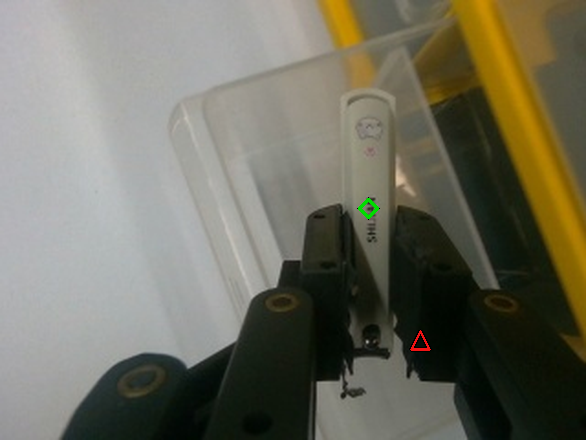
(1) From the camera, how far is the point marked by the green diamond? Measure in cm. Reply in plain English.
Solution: 8.9 cm or so.
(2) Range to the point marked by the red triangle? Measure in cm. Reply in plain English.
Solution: The depth is 7.8 cm.
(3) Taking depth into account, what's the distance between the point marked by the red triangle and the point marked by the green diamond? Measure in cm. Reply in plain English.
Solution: Just about 3.0 cm.
